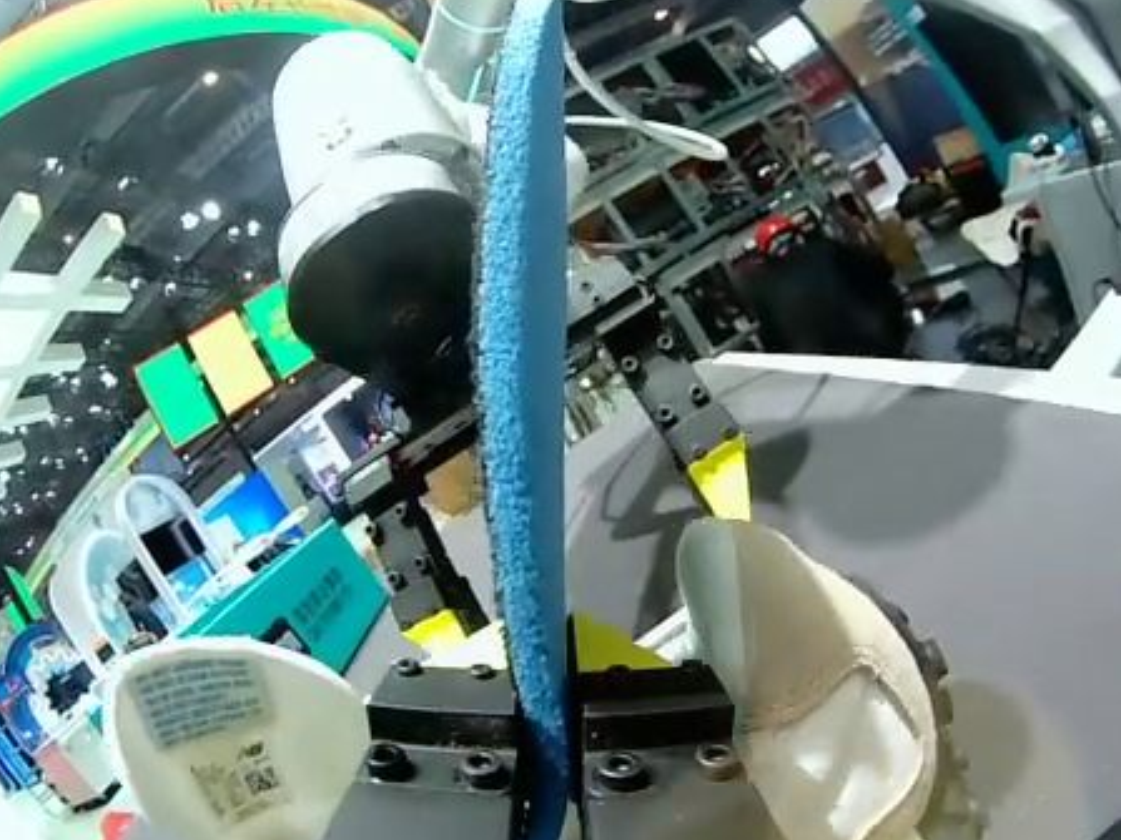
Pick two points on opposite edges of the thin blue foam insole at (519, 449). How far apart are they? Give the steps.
Real size: about 1.2 cm
Endpoints: (481, 450), (561, 449)
Size in pixels = sqrt((561 - 481)^2 + (450 - 449)^2) = 80 px
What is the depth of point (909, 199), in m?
3.736
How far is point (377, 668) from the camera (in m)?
0.475
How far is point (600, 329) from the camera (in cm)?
17.1
